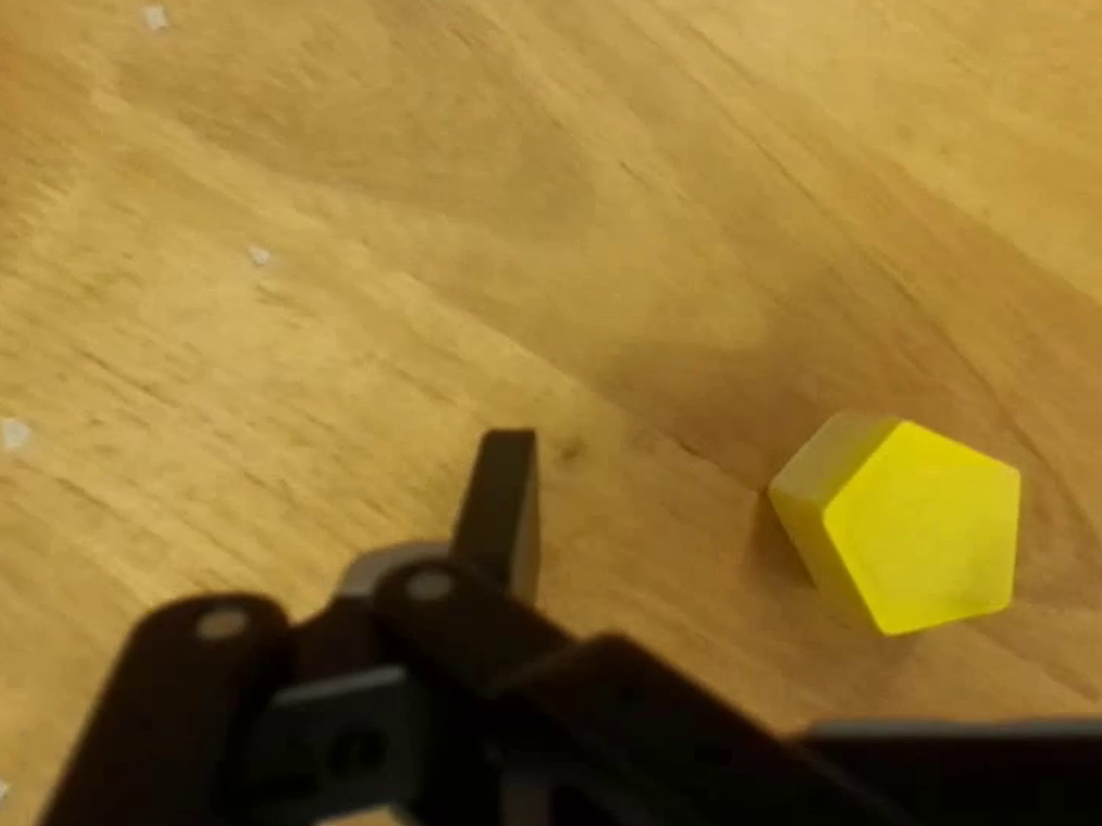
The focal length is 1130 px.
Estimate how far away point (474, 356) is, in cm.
24.6
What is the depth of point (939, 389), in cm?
25.9
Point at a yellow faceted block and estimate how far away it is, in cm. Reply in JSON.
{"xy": [894, 500], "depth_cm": 20.9}
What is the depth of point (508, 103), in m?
0.25
